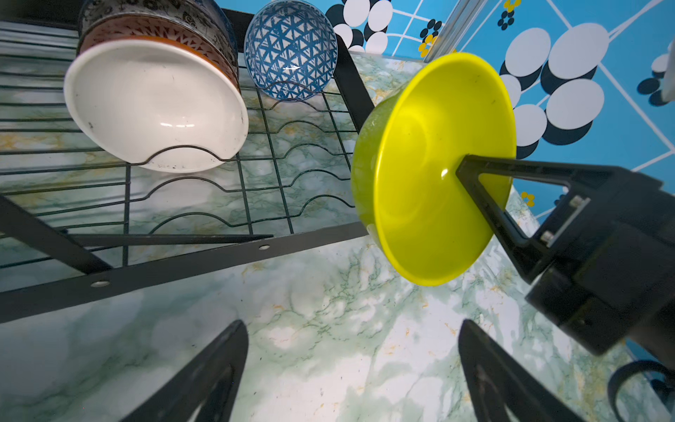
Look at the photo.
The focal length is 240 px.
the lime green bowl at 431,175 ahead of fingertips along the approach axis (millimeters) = 100
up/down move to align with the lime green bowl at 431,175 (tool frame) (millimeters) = 24 up
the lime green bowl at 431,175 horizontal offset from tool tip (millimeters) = 61 to the right
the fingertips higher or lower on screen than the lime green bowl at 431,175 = lower
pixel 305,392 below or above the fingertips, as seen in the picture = below
